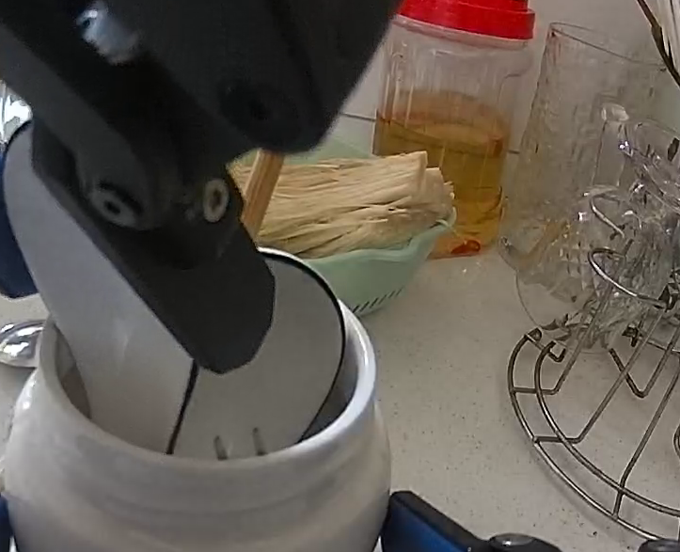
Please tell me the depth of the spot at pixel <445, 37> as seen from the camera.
Roughly 15.4 in.
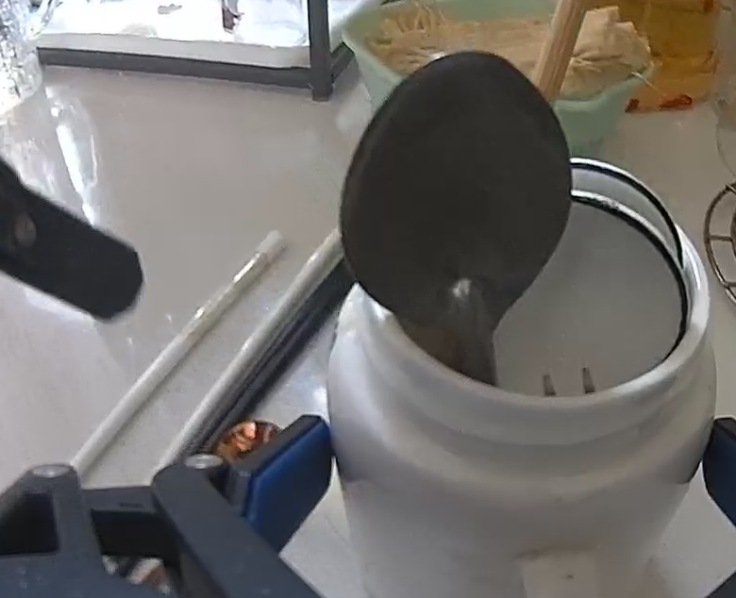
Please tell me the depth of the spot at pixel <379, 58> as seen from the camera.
Roughly 13.8 in.
